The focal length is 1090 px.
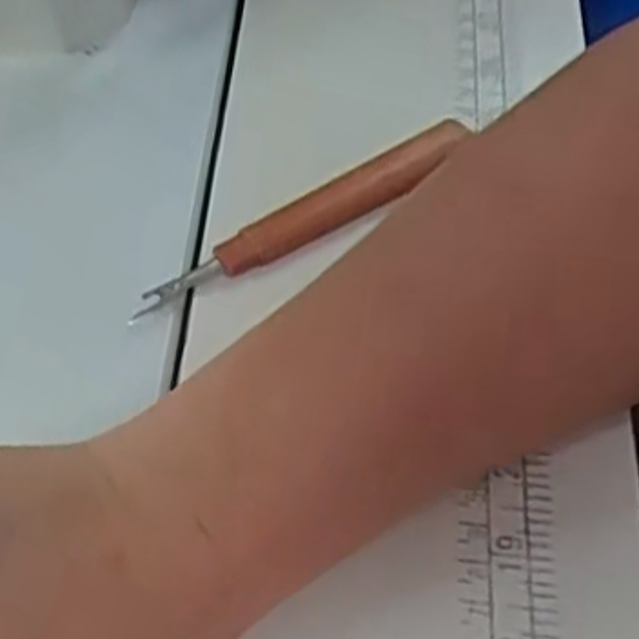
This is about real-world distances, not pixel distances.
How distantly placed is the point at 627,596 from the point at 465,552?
3.8 centimetres

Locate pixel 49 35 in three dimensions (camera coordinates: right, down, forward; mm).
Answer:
(-94, -100, 373)

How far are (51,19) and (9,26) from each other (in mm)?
15

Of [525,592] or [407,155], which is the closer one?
[525,592]

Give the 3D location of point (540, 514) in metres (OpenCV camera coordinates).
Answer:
(0.054, 0.048, 0.274)

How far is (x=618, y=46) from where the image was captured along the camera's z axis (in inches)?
10.94

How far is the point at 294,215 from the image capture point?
0.324 meters

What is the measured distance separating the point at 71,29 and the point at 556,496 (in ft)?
0.746

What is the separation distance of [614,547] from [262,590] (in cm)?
8.8

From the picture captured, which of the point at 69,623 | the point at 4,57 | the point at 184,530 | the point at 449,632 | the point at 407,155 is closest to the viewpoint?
the point at 69,623

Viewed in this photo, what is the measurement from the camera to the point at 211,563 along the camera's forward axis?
0.229 meters

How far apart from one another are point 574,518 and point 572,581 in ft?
0.054

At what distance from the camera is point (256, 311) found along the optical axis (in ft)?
1.042

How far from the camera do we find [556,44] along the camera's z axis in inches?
15.60

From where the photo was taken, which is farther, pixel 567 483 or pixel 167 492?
pixel 567 483

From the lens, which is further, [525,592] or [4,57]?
[4,57]

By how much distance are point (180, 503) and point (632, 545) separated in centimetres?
11.2

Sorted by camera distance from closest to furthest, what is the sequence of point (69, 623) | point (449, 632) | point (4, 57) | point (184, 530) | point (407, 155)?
point (69, 623) → point (184, 530) → point (449, 632) → point (407, 155) → point (4, 57)

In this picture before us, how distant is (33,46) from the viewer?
0.375 metres

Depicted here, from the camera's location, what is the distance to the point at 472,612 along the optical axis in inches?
10.16

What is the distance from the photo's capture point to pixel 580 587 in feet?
0.863

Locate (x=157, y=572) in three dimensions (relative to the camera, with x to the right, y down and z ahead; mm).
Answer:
(-33, 52, 221)

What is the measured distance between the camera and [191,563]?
227mm
